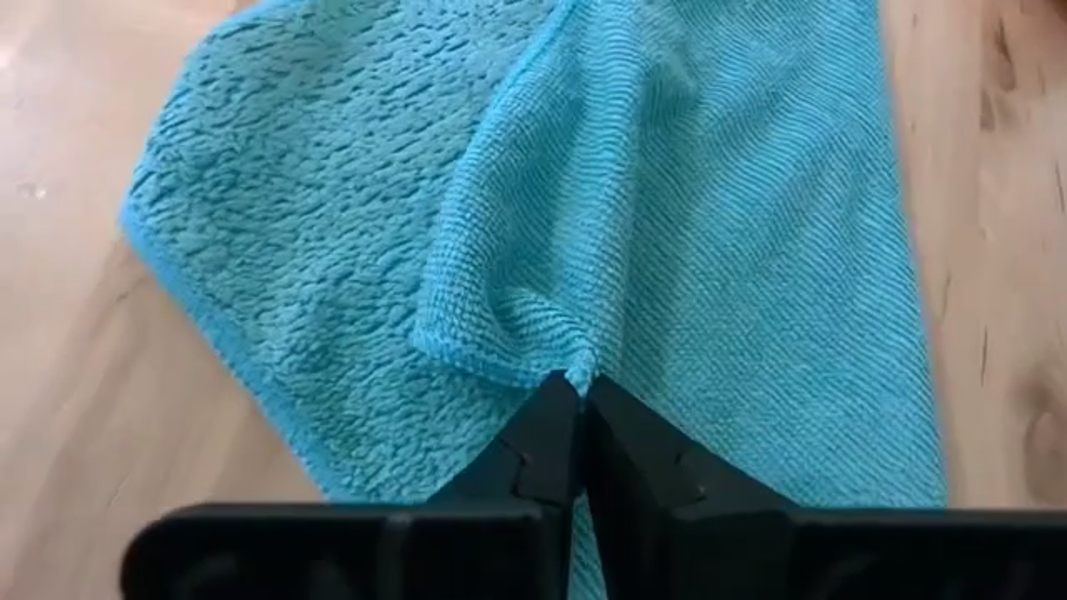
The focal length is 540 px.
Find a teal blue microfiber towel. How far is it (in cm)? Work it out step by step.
Location: (701, 217)
Edges: (140, 253), (909, 253)
Size in pixels = 909 − 140 = 769 px
Actual size ≈ 18.7 cm
Distance = focal length × actual size / size in pixels = 540 × 18.7 / 769 = 13.1 cm
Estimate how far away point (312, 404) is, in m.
0.11
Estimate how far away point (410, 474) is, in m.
0.11
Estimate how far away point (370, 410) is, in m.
0.12
